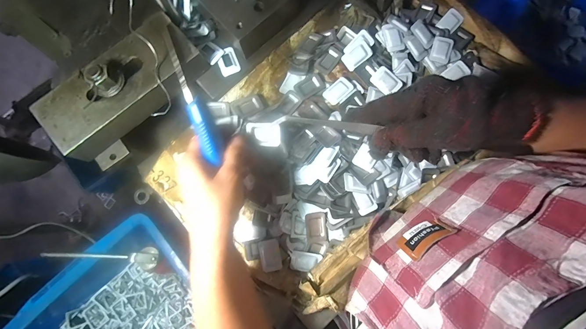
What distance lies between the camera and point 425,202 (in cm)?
27.1

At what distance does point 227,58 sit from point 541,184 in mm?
362

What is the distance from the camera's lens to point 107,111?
1.007 ft

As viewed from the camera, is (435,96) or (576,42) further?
(576,42)

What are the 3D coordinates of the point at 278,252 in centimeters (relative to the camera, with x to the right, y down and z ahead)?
(-1.9, 11.5, 33.5)

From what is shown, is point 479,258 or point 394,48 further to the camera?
point 394,48

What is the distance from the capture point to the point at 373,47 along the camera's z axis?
371 millimetres

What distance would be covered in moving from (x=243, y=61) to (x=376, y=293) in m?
0.326

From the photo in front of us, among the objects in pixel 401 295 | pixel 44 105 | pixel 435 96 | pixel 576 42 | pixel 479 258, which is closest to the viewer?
pixel 479 258

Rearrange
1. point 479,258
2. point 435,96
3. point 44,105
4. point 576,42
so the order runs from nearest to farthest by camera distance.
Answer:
point 479,258 < point 435,96 < point 44,105 < point 576,42

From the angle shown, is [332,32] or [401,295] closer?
[401,295]

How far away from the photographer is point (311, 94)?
1.212 ft

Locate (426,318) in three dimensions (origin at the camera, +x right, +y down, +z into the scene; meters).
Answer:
(0.098, 0.113, 0.188)

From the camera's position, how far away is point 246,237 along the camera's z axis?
340 mm

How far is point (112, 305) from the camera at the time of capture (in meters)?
0.526

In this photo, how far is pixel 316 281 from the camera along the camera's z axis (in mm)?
300

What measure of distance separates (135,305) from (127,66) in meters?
0.478

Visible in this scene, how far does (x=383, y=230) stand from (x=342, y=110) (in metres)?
0.168

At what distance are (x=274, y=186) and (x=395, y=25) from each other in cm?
28.2

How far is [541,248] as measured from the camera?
172 millimetres

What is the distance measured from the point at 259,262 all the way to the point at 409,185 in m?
0.226

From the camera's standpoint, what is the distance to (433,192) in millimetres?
275

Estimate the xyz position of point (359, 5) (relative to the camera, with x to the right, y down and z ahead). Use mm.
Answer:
(90, -215, 345)
